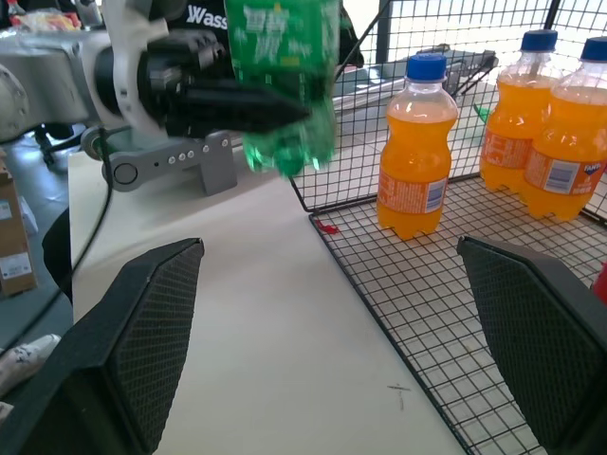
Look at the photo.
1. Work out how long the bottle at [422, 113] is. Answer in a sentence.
I make the bottle at [422, 113] about 0.158 metres.
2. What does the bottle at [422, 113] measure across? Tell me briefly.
Something like 0.051 metres.
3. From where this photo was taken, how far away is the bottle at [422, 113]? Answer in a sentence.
It's about 0.292 metres away.
